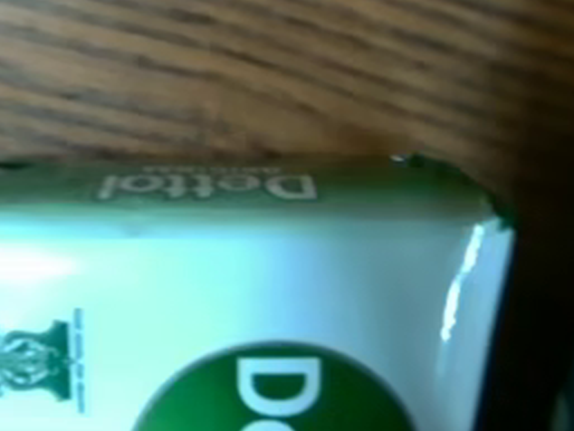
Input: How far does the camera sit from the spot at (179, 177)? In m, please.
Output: about 0.076 m
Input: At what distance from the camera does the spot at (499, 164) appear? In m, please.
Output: about 0.094 m
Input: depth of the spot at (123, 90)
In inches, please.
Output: about 3.4 in
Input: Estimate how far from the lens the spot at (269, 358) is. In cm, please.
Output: about 6.6 cm
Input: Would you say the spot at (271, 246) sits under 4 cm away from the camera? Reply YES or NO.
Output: NO
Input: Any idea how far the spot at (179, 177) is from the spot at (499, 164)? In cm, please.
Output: about 4.2 cm
